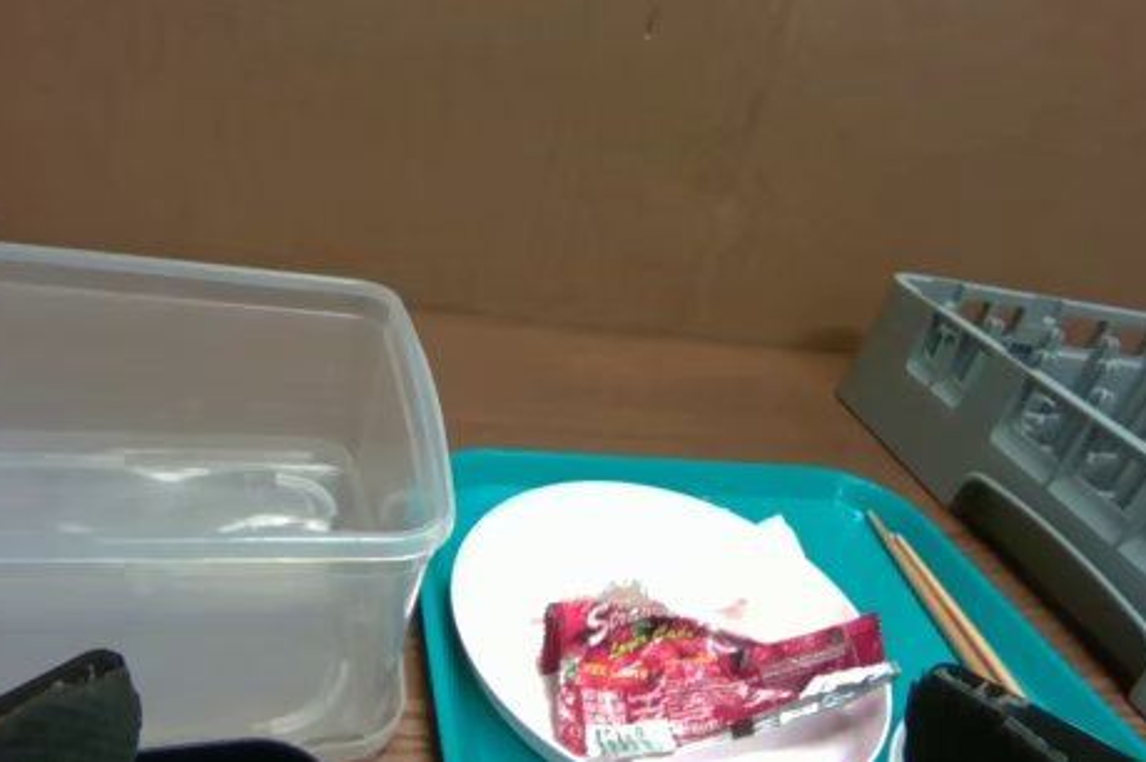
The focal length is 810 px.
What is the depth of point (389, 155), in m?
0.552
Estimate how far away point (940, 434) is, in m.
0.538
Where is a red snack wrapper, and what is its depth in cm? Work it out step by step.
Position in the image: (668, 683)
Opposite edges: (553, 678), (857, 697)
Span in pixels = √((857 − 553)² + (697 − 678)²) = 305 px
Real span ≈ 11.8 cm
Depth = focal length × real span ÷ span in pixels = 810 × 11.8 ÷ 305 = 31.3 cm
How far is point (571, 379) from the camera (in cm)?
57.0
